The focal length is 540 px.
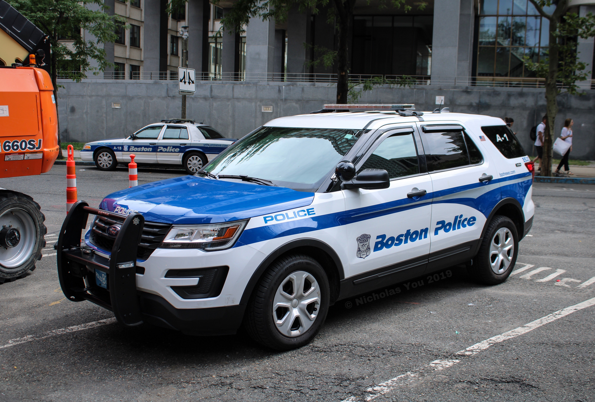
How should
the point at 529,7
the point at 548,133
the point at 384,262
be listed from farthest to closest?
1. the point at 529,7
2. the point at 548,133
3. the point at 384,262

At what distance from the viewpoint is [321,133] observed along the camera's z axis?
4.99m

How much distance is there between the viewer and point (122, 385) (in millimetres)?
3566

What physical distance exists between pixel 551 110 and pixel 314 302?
16668mm

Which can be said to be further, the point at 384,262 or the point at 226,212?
the point at 384,262

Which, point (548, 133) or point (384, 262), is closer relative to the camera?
point (384, 262)

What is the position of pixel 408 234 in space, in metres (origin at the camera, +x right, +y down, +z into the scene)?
(1.01, 0.31, 4.88)

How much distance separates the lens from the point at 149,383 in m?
3.60

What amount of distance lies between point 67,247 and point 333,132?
8.13ft

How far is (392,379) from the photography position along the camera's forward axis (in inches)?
145

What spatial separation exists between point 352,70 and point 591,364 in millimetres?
37420

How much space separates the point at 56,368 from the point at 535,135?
19.0 metres

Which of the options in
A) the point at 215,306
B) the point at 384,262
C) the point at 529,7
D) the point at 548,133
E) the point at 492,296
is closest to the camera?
the point at 215,306

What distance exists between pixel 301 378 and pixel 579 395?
1.82 meters

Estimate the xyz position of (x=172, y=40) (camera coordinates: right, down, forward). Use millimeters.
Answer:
(-13159, -16817, 56344)

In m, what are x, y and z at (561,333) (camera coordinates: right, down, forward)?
(2.24, 1.13, 4.57)

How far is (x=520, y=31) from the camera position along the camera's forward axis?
3203 cm

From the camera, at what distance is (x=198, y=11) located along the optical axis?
3453cm

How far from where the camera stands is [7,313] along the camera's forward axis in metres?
4.92

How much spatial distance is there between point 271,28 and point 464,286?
81.7 feet

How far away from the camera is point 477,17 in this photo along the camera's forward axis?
32688mm

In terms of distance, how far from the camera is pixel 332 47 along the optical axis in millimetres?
36562

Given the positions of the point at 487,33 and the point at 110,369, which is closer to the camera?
the point at 110,369
